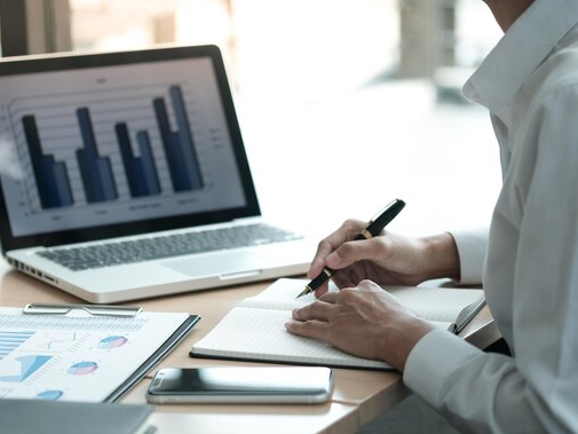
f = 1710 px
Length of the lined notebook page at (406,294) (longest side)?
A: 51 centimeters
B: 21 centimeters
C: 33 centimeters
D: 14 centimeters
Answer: B: 21 centimeters
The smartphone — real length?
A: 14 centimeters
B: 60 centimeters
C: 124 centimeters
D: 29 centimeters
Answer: A: 14 centimeters
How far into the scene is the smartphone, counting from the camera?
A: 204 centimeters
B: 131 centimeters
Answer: B: 131 centimeters
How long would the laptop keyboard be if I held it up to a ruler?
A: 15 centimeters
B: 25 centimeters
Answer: B: 25 centimeters
